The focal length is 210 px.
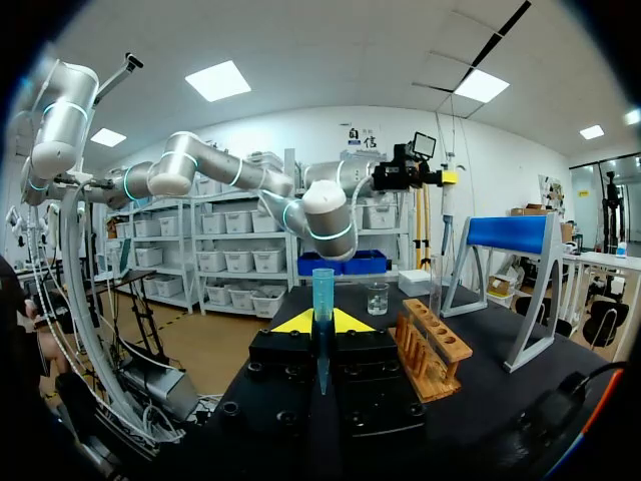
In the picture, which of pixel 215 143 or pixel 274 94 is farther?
pixel 215 143

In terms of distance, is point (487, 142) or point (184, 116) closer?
point (184, 116)

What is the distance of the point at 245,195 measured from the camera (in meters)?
2.059

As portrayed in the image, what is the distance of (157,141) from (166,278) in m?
2.414

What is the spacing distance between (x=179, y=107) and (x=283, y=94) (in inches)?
56.72

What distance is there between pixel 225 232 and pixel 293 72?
1.927 metres

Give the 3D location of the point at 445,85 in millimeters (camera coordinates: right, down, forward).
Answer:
(1434, -1765, 1746)

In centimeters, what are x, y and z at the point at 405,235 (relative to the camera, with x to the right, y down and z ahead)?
(95.4, 2.5, 239.0)

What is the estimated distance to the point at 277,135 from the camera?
2538 millimetres

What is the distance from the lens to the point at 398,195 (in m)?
2.279

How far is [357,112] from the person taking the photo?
2.477m

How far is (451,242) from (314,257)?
1.801 meters

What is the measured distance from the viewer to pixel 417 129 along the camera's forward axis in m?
2.446

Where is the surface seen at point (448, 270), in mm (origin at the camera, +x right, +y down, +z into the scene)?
(1665, 488, 2478)

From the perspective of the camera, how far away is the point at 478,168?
2.432m

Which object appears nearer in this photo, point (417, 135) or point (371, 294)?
point (371, 294)

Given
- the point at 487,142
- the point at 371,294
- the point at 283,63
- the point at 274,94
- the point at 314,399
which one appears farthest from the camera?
the point at 487,142

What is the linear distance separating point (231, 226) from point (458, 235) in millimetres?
2854

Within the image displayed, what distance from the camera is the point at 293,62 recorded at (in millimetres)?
1583

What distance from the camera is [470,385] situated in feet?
0.690

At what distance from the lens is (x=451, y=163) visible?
39.6cm

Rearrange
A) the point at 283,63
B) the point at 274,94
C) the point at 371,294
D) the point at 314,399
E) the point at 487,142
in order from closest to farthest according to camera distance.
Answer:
the point at 314,399, the point at 371,294, the point at 283,63, the point at 274,94, the point at 487,142

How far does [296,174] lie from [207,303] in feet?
6.166
